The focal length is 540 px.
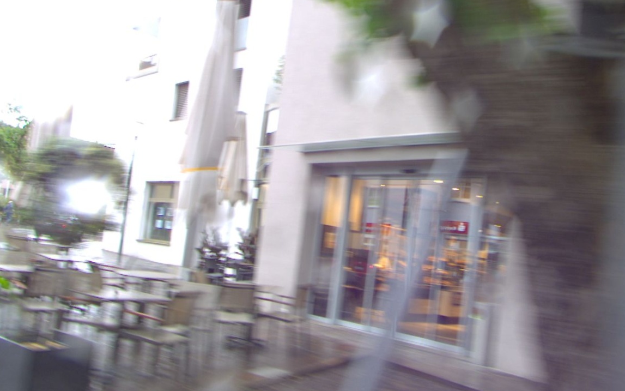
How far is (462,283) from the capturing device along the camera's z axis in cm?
757

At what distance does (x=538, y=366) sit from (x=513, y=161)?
501cm

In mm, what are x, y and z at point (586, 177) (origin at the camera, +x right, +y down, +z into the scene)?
(1204, -77, 2310)

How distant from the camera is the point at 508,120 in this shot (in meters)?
2.22

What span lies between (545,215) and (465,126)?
0.56m

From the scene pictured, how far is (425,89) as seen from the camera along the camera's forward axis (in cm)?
241

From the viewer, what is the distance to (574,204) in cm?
236

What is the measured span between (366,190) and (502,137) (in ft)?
32.3

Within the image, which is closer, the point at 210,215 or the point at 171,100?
the point at 210,215

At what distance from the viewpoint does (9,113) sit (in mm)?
45365

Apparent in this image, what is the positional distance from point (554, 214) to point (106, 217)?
280 cm

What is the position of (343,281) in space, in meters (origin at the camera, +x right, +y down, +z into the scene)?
(0.56, 1.49, 9.56)

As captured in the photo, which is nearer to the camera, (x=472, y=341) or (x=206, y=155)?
(x=206, y=155)

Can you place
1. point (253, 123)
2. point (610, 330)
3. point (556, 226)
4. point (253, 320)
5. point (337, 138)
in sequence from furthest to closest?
point (253, 123), point (337, 138), point (253, 320), point (610, 330), point (556, 226)

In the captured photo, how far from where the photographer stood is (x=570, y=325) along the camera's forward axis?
2703 mm

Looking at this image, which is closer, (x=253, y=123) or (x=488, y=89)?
(x=488, y=89)

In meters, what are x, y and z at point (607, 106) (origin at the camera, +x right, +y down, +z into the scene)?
(1.43, -0.41, 2.56)

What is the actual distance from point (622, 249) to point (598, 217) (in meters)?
0.23

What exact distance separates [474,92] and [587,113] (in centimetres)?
67

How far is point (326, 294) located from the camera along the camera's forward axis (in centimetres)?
1023

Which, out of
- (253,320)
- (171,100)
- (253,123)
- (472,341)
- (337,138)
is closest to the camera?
(253,320)

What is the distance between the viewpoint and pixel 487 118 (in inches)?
89.0

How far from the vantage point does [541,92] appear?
219cm
